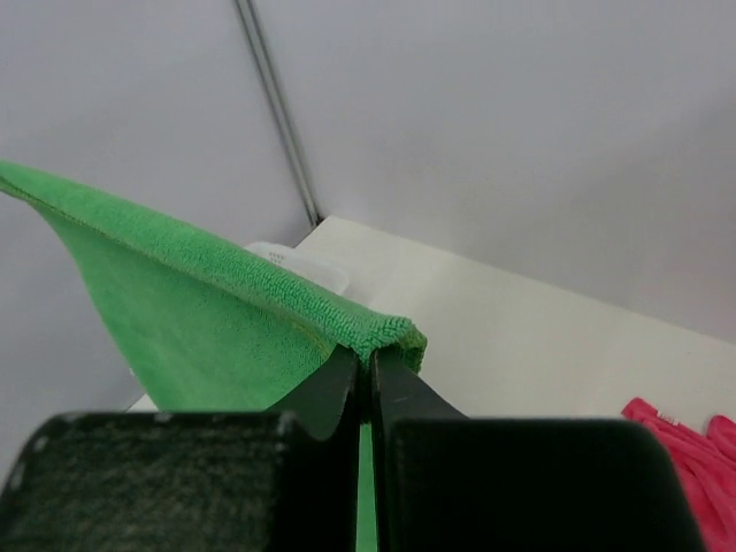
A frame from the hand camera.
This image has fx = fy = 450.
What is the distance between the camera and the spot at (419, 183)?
Roughly 85.6 cm from the viewpoint.
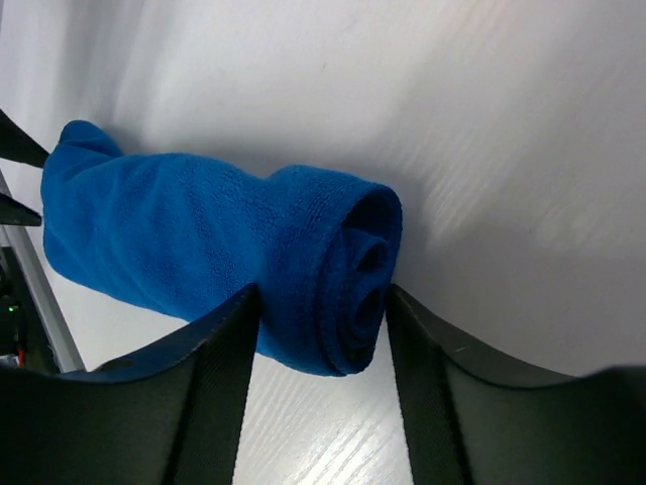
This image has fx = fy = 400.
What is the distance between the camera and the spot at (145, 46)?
Roughly 25.5 cm from the viewpoint.
